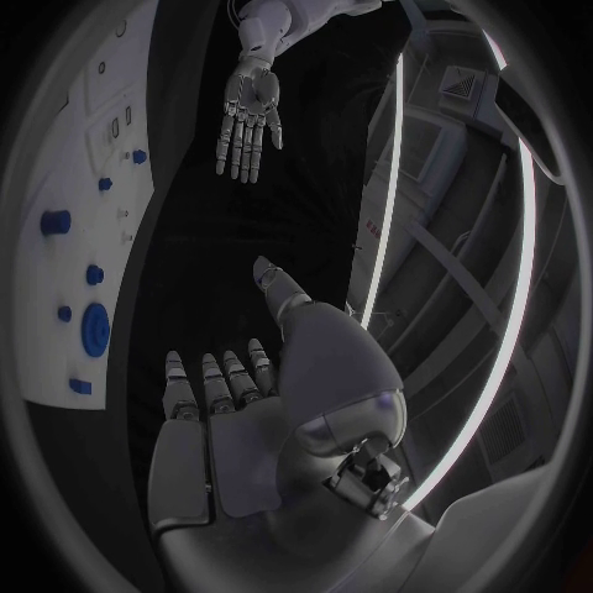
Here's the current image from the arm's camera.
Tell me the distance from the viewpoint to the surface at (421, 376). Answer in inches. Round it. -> Estimated at 60 in.
